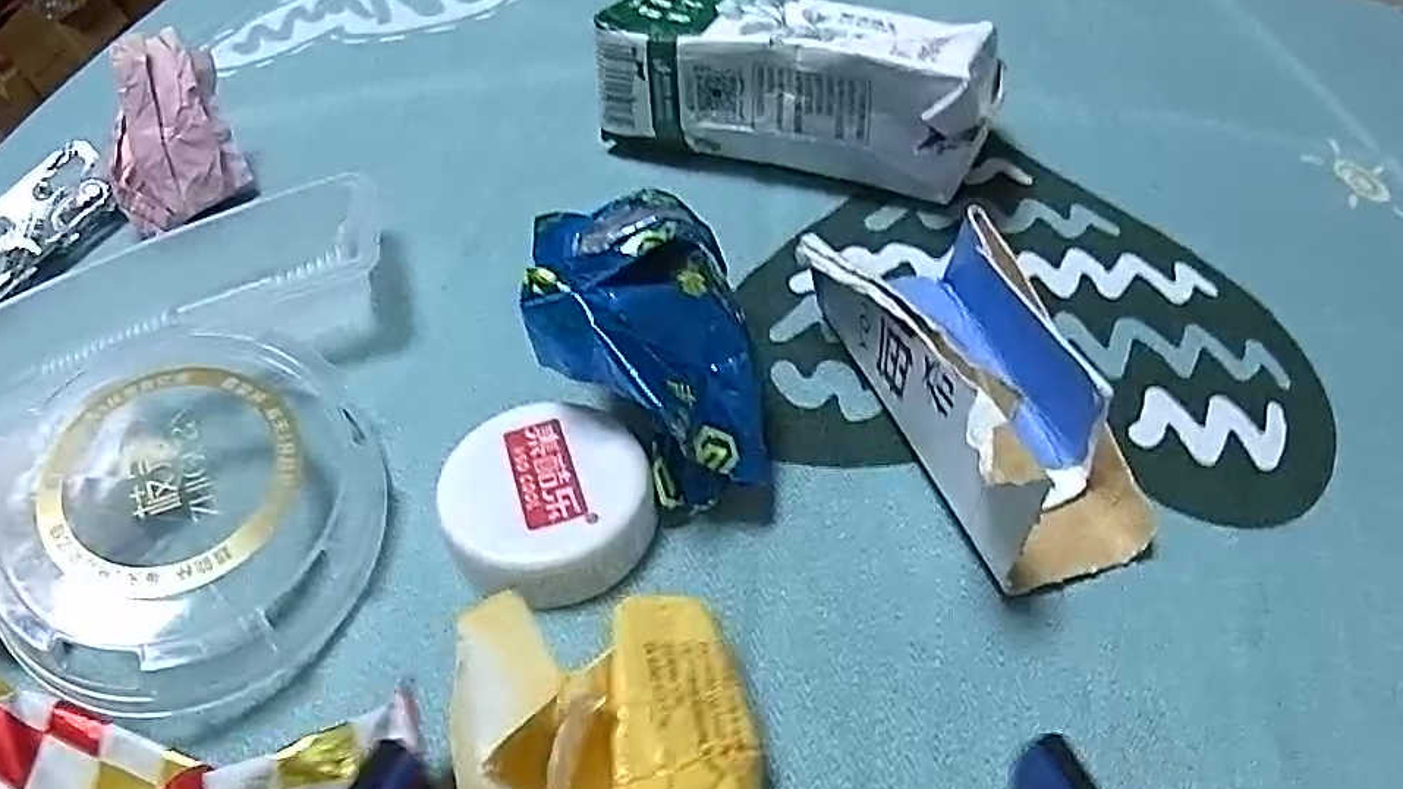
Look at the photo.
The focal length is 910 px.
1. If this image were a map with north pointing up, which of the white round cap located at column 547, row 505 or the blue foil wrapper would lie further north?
The blue foil wrapper.
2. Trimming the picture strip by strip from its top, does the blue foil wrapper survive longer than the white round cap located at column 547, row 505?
No.
